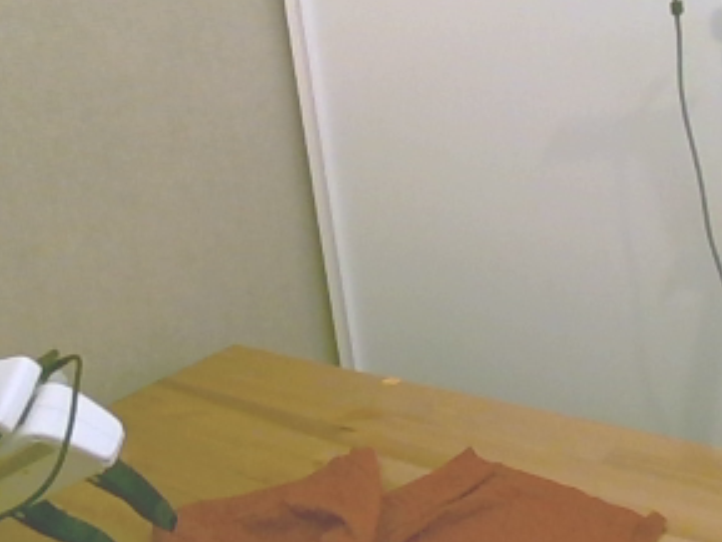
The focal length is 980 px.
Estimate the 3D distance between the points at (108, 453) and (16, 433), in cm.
7.0
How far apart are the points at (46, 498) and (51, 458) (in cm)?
11.5
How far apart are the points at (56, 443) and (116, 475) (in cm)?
8.0
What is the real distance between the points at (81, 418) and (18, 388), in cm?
5.2
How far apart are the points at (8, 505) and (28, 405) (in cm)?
13.3
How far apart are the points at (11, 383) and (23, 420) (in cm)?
3.0
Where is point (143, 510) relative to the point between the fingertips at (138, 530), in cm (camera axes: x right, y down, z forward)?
1.6, -3.1, -4.9
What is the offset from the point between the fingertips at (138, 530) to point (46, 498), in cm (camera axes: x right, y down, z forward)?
-7.9, -3.1, -0.8
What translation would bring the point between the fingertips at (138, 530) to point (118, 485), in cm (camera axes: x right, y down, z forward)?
0.0, -5.6, -6.5
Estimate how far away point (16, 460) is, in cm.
77.7
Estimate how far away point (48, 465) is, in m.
0.771
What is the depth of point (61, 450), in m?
0.753
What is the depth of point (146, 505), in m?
0.818
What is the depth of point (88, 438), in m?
0.749
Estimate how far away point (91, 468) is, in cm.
76.6
